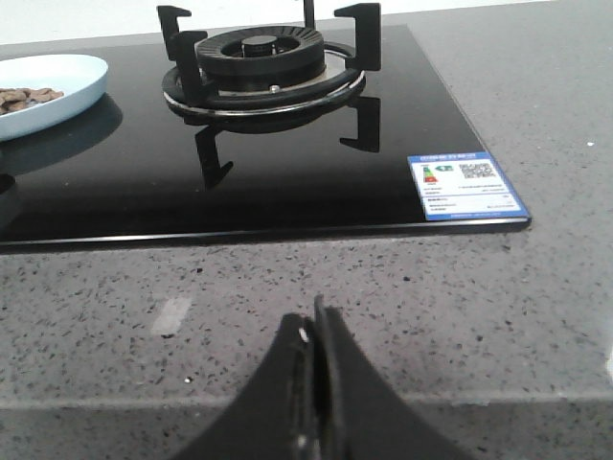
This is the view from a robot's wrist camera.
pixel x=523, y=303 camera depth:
18 cm
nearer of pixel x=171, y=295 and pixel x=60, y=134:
pixel x=171, y=295
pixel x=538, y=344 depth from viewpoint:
16 cm
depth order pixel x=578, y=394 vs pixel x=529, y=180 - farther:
pixel x=529, y=180
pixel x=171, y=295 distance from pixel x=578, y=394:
15 cm
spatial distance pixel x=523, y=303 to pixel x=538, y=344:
2 cm
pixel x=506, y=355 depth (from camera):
16 cm
